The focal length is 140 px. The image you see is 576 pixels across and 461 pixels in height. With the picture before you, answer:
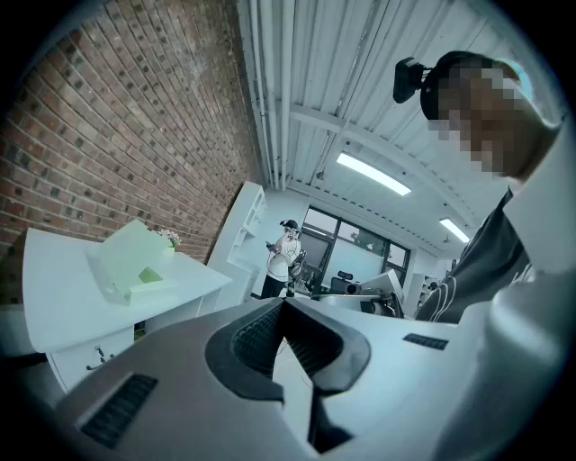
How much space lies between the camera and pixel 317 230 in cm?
346.1

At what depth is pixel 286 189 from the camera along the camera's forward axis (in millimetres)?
3285

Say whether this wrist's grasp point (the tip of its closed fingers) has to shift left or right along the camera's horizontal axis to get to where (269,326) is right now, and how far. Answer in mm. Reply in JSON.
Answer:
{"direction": "left", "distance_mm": 19}

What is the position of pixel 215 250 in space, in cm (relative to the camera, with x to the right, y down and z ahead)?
(-93.5, 26.7, 167.0)

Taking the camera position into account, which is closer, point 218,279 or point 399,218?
point 218,279

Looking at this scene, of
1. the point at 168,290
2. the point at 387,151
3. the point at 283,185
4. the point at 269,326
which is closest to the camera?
the point at 269,326

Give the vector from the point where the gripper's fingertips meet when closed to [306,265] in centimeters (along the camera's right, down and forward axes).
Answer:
(49.3, 80.4, 316.6)

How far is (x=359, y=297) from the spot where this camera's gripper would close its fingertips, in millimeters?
94

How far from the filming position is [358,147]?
1.706m

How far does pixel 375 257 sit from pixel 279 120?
3.898 m

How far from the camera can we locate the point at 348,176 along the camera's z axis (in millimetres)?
2443

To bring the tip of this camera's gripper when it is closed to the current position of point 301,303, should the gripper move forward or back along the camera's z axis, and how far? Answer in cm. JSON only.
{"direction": "back", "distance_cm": 1.9}

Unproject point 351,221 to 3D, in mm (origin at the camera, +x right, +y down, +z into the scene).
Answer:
(1788, -263, 3500)

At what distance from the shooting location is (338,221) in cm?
349.9

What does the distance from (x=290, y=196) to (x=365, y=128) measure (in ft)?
7.101

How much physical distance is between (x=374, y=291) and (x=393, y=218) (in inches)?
154.11

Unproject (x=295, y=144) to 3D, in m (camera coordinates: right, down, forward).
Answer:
(0.168, -1.526, 2.161)

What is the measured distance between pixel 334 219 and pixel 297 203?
1128 millimetres

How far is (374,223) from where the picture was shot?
3.170m

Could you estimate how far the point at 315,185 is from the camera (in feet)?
10.445

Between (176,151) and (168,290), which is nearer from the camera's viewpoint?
(168,290)

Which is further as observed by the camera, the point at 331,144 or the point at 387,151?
the point at 331,144

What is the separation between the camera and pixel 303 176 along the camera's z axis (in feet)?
9.951

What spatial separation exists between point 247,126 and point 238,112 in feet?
1.026

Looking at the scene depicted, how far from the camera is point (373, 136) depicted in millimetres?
1364

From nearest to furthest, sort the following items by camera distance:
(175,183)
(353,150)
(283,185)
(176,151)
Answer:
(176,151), (175,183), (353,150), (283,185)

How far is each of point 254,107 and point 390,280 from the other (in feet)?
6.651
